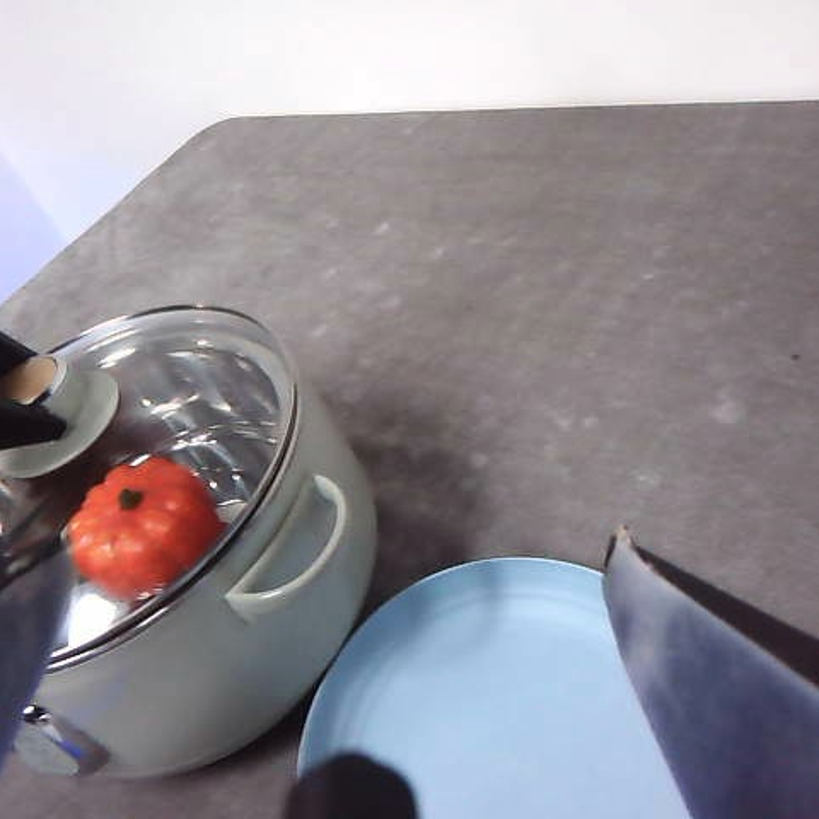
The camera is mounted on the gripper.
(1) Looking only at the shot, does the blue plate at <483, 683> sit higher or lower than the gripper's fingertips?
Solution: Lower.
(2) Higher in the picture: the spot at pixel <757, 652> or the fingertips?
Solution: The fingertips.
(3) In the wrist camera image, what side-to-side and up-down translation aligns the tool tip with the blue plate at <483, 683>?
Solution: Right by 7.4 cm, then down by 20.0 cm.
